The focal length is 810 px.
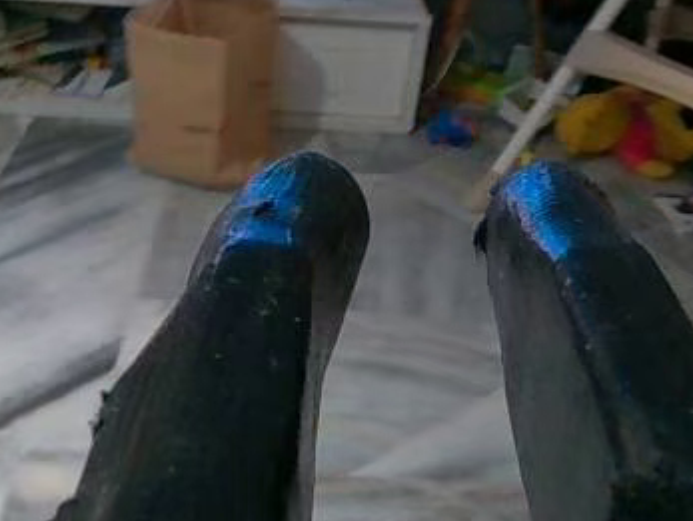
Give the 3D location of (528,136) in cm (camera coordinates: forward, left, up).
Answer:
(154.9, -35.0, 23.9)

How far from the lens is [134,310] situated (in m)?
1.265

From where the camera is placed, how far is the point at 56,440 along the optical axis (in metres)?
1.068

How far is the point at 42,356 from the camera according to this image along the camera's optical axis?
1.174m

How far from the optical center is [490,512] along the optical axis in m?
1.060

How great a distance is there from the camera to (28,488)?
1.013 meters

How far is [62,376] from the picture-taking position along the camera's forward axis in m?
1.149

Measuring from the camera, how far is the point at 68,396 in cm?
112.2

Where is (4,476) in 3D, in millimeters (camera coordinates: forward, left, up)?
(1021, 417, -260)

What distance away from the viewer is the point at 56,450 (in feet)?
3.470

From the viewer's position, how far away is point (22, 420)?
1.086m
